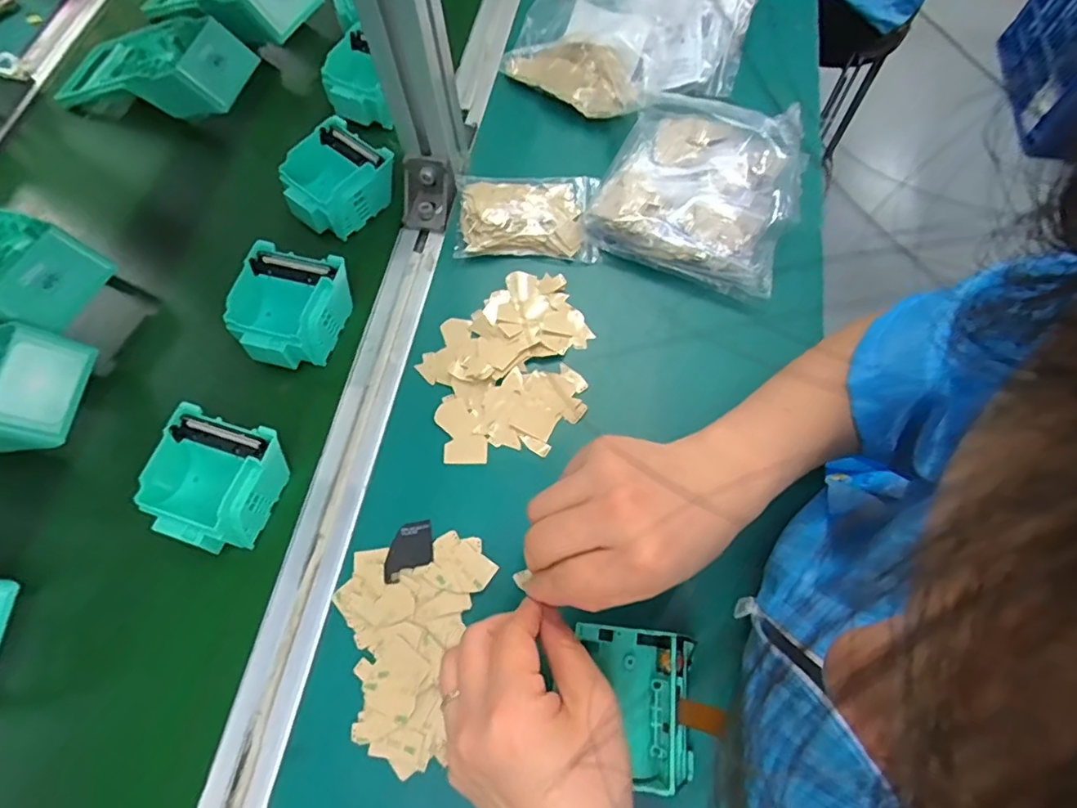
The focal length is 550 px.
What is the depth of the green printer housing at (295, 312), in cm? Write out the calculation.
Endpoints: (227, 293), (347, 319)
Real span: about 9.2 cm
Span in pixels = sqrt((347 - 227)^2 + (319 - 293)^2) = 123 px
Distance from the camera = focal length * real span / span in pixels = 550 * 9.2 / 123 = 41.1 cm
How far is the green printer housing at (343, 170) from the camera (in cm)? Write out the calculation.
Endpoints: (290, 149), (382, 210)
Real span: about 9.1 cm
Span in pixels = sqrt((382 - 290)^2 + (210 - 149)^2) = 110 px
Distance from the camera = focal length * real span / span in pixels = 550 * 9.1 / 110 = 45.5 cm
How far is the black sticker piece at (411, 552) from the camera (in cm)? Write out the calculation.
Endpoints: (429, 521), (386, 583)
Real span: about 4.9 cm
Span in pixels = sqrt((429 - 386)^2 + (583 - 521)^2) = 75 px
Distance from the camera = focal length * real span / span in pixels = 550 * 4.9 / 75 = 35.9 cm
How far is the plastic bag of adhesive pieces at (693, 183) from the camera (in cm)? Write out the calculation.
Endpoints: (793, 104), (727, 295)
Real span: about 16.1 cm
Span in pixels = sqrt((793 - 727)^2 + (295 - 104)^2) = 202 px
Distance from the camera = focal length * real span / span in pixels = 550 * 16.1 / 202 = 43.8 cm
